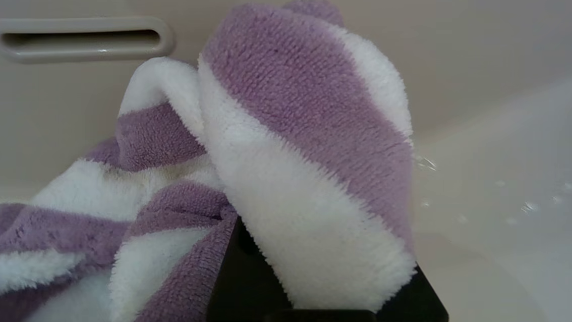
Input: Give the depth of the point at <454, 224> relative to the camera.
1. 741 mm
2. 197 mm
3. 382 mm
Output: 2.
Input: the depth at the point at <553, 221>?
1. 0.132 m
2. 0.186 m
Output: 2.
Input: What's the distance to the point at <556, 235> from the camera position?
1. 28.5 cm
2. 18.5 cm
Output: 2.
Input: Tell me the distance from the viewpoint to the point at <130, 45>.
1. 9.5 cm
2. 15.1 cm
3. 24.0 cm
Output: 2.
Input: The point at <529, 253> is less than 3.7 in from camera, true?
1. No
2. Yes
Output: 1.
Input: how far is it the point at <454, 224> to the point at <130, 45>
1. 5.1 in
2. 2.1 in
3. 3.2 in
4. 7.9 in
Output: 4.
